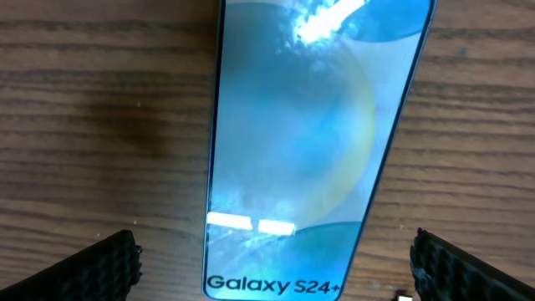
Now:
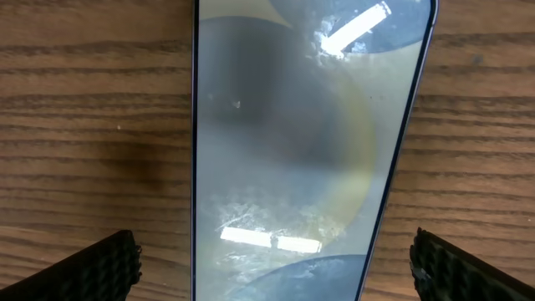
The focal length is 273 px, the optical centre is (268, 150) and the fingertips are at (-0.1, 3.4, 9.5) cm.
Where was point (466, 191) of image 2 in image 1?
[446, 167]
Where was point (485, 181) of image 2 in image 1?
[462, 157]
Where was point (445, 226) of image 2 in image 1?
[427, 197]
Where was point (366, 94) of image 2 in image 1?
[370, 78]
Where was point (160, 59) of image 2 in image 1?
[183, 40]
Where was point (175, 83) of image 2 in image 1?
[195, 63]
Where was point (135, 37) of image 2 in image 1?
[158, 17]
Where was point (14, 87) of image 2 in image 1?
[33, 61]
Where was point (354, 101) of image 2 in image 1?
[359, 85]
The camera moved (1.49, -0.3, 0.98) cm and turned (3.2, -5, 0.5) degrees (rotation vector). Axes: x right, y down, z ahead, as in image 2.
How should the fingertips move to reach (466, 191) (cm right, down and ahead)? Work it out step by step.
Same point in image 1: (446, 167)
Lens distortion: small
With the camera's turn undone = (446, 167) rotated by (-3.2, 5, -0.5) degrees = (483, 182)
Disparity in x = 483 - 466 = 17 px
Pixels from centre = 483 - 268 = 215 px
Depth = (focal length × move right - pixels from centre × move ahead) / disparity = (273 × 1.49 - 215 × 0.98) / 17 = (406.77 - 210.7) / 17 = 196.07 / 17 = 11.5 cm
Right of the camera ≈ 8.5 cm
Down from the camera ≈ 1.8 cm
From the fingertips = (right, down, depth) - fingertips = (8.5, 1.8, 11.5) - (-0.1, 3.4, 9.5) = (8.6, -1.6, 2.0) cm
Would the fingertips close on that exact spot? no
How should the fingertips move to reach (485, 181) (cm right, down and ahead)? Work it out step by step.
Same point in image 1: (462, 157)
Lens distortion: small
With the camera's turn undone = (462, 157) rotated by (-3.2, 5, -0.5) degrees = (501, 171)
Disparity in x = 501 - 485 = 16 px
Pixels from centre = 501 - 268 = 233 px
Depth = (focal length × move right - pixels from centre × move ahead) / disparity = (273 × 1.49 - 233 × 0.98) / 16 = (406.77 - 228.34) / 16 = 178.43 / 16 = 11.2 cm
Right of the camera = (x - centre x) × depth / focal length = (485 - 268) × 11.2 / 273 = 8.9 cm
Down from the camera = (y - centre y) × depth / focal length = (181 - 150) × 11.2 / 273 = 1.3 cm
From the fingertips = (right, down, depth) - fingertips = (8.9, 1.3, 11.2) - (-0.1, 3.4, 9.5) = (9.0, -2.1, 1.7) cm
Would the fingertips close on that exact spot? no
